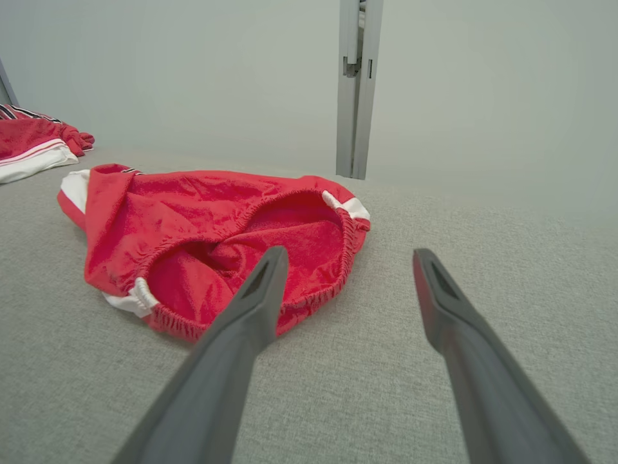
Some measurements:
In this image, the depth of the spot at pixel (613, 406) is roughly 6.8 inches.
The garment at (210, 238) sits 10.2 inches from the camera.
Measured from the camera, the spot at pixel (51, 154) is 19.6 inches away.
The spot at pixel (18, 131) is at a depth of 19.3 inches.
The picture puts the spot at pixel (280, 397) at a depth of 7.6 inches.
Between the spot at pixel (18, 131) and the garment at (210, 238), the distance is 17.7 inches.
The spot at pixel (344, 42) appears at a camera distance of 24.9 inches.
